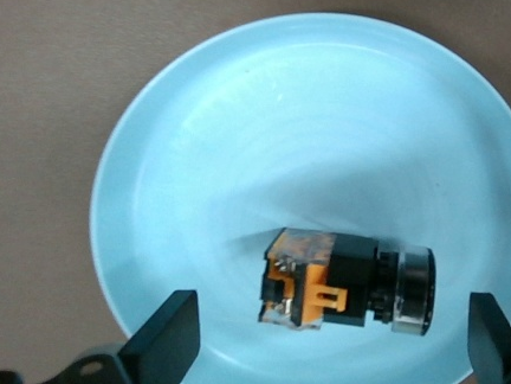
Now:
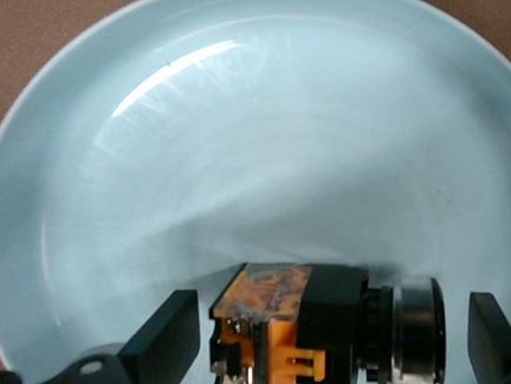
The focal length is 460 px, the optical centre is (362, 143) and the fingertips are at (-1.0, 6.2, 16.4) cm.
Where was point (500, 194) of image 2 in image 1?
[484, 191]
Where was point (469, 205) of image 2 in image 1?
[459, 196]
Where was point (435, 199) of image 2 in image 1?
[434, 190]
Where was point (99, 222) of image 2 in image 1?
[179, 185]
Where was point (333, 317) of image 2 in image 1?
[353, 267]
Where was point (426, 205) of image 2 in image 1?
[427, 194]
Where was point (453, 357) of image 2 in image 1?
[442, 312]
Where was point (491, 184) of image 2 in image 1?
[477, 183]
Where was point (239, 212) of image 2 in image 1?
[284, 186]
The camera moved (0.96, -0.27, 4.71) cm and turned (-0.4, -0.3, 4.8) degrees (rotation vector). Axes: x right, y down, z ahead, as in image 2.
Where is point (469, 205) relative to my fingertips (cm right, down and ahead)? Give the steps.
Match in image 1: (459, 196)
Lens distortion: small
Without the rotation = (459, 196) rotated by (0.4, 0.3, -4.8) degrees = (465, 184)
Disparity in y = 184 - 205 = -21 px
Pixels from centre = 184 - 143 = 41 px
Depth = (focal length × move down - pixels from centre × move ahead) / disparity = (460 × (-0.27) - 41 × 4.71) / (-21) = (-124.2 - 193.11) / (-21) = -317.31 / (-21) = 15.1 cm
Right of the camera = (x - centre x) × depth / focal length = (469 - 362) × 15.1 / 460 = 3.5 cm
Down from the camera = (y - centre y) × depth / focal length = (205 - 143) × 15.1 / 460 = 2.0 cm
From the fingertips = (right, down, depth) - fingertips = (3.5, 2.0, 15.1) - (-1.0, 6.2, 16.4) = (4.5, -4.2, -1.3) cm
Between the fingers? no
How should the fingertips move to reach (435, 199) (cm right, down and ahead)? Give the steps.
Match in image 1: (434, 190)
Lens distortion: small, but the parallax is too slight for a reliable depth
Depth by eye ≈ 15.3 cm
Right of the camera = (x - centre x) × depth / focal length = (435 - 362) × 15.3 / 460 = 2.4 cm
Down from the camera = (y - centre y) × depth / focal length = (199 - 143) × 15.3 / 460 = 1.9 cm
From the fingertips = (right, down, depth) - fingertips = (2.4, 1.9, 15.3) - (-1.0, 6.2, 16.4) = (3.4, -4.3, -1.1) cm
Between the fingers? no
